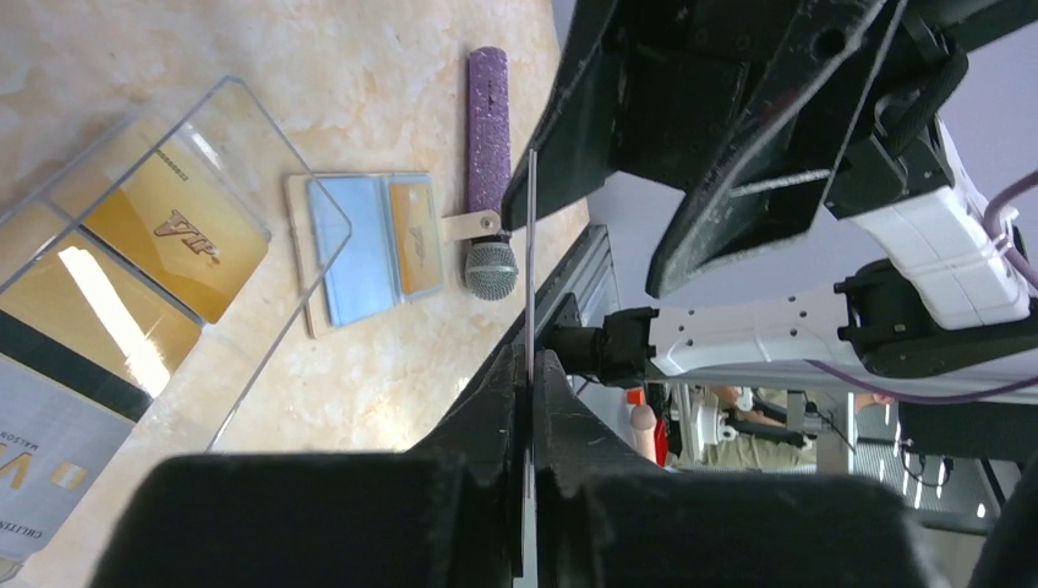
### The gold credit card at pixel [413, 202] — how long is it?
9.0cm, roughly.

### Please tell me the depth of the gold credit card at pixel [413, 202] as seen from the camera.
About 42.3cm from the camera.

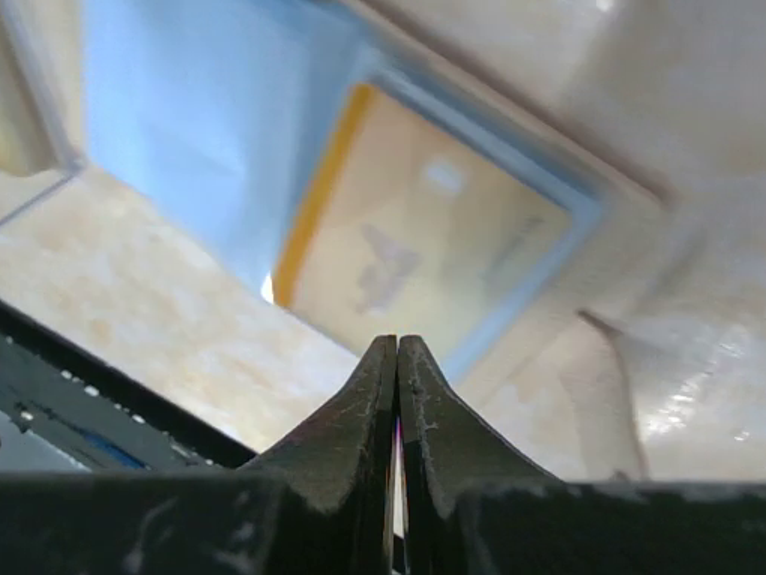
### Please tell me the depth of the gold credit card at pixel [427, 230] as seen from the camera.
About 16.0cm from the camera.

